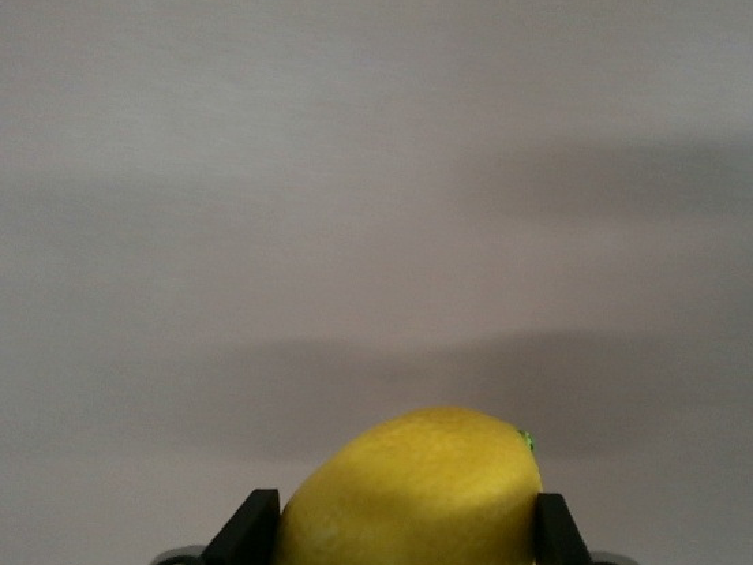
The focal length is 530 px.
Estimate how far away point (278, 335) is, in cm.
26.6
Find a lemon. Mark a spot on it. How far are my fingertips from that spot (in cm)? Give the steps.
Where the fingertips would meet: at (407, 526), depth ≈ 16.4 cm
Lemon: at (404, 539), depth ≈ 12.5 cm
Ahead = object depth - fingertip depth = 12.5 - 16.4 = -3.9 cm
Right of the fingertips ≈ 0.2 cm
Down from the fingertips ≈ -1.2 cm
Distance = √(ahead² + right² + down²) = √((-3.9)² + 0.2² + (-1.2)²) = 4.1 cm
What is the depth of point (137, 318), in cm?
26.8
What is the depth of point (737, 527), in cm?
28.5
